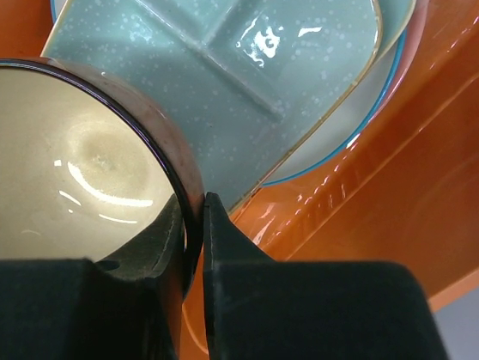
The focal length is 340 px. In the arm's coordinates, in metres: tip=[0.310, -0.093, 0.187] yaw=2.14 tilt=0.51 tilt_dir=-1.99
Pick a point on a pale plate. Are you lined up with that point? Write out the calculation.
Pale plate: at (248, 46)
Spot straight below the gripper: (225, 152)
Error right in the image ≈ 0.010 m
Error up in the image ≈ 0.058 m
Image right, in the arm's axes = (cos(yaw), sin(yaw)) = (cos(2.14), sin(2.14)) = (-0.539, 0.842)
Image up, in the arm's axes = (-sin(yaw), cos(yaw)) = (-0.842, -0.539)
Move = error right × image right + error up × image up = 0.010 × (-0.539, 0.842) + 0.058 × (-0.842, -0.539) = (-0.054, -0.023) m
New position = tip + move = (0.310, -0.093) + (-0.054, -0.023) = (0.256, -0.116) m
Distance to move = √((-0.054)² + (-0.023)²) = 0.059 m
Lined up (within 0.02 m)? 0.059 ≥ 0.02, so no
